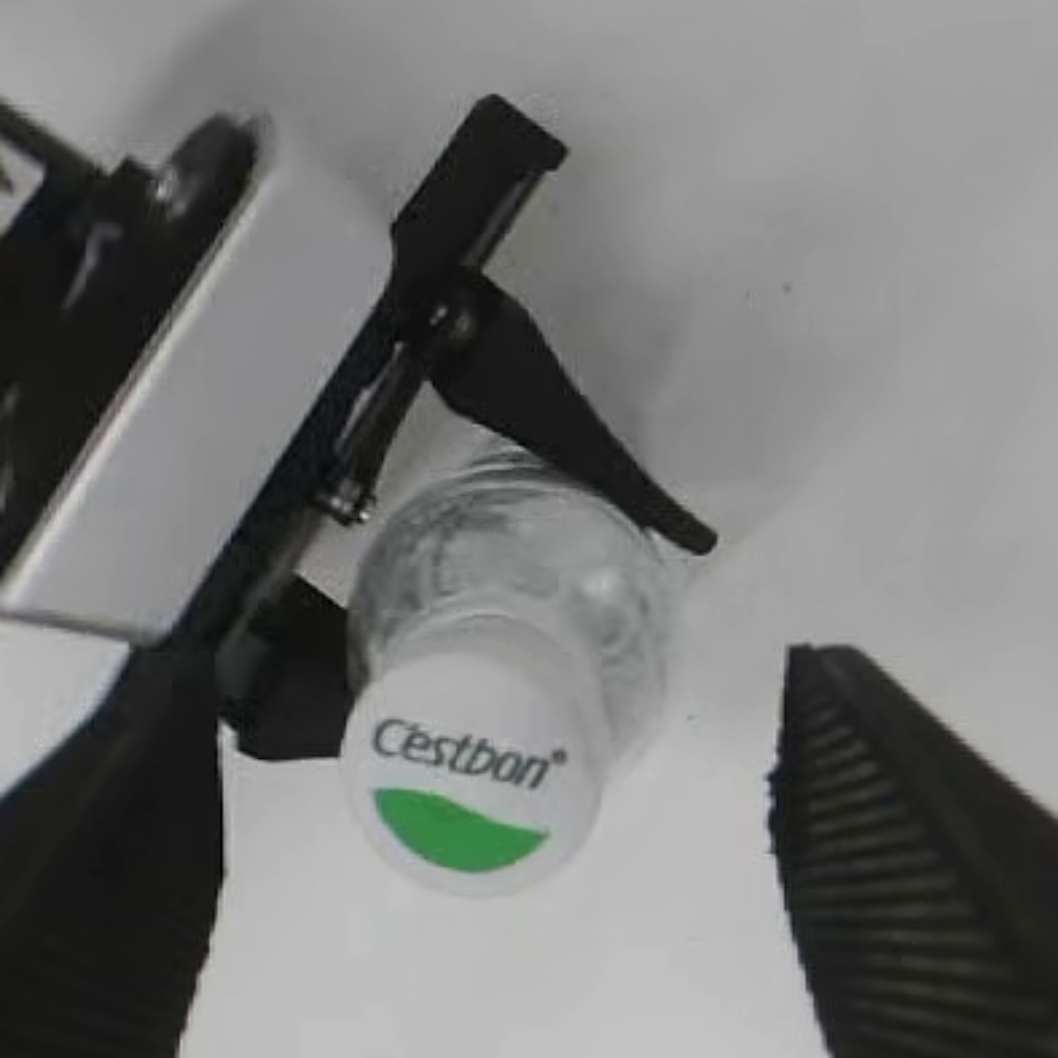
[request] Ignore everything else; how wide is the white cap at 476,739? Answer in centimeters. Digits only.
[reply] 3.2
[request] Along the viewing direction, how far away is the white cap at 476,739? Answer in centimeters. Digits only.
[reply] 15.4
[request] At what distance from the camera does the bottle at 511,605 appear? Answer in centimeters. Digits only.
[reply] 17.2
